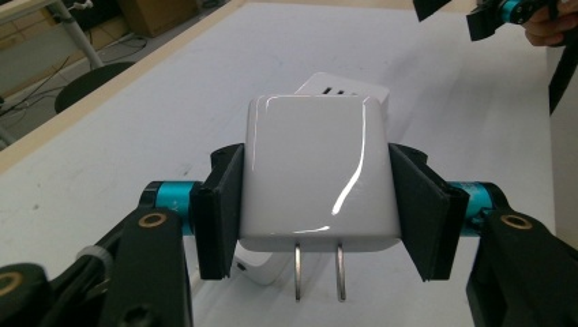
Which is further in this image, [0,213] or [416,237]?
[0,213]

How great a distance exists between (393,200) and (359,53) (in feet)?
1.17

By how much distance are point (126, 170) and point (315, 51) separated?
0.962ft

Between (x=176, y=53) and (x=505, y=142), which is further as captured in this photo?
(x=176, y=53)

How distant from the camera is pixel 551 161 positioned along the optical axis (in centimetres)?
24.4

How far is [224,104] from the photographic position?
36.5cm

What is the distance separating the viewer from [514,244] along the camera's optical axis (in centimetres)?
6.2

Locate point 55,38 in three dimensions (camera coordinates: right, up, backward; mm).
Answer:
(-1180, 629, -1480)

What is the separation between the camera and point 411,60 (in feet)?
1.23

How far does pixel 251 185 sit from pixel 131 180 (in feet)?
0.81

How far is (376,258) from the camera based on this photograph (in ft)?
0.68

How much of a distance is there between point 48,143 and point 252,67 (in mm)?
274

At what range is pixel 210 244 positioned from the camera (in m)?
0.08

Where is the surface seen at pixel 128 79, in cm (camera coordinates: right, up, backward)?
(-24.9, 13.0, -45.6)

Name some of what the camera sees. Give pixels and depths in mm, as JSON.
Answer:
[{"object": "white plug adapter", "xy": [316, 169], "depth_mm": 98}]

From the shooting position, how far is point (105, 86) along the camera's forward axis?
1.552ft

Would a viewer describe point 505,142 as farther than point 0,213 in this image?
No

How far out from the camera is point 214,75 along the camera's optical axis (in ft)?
1.36
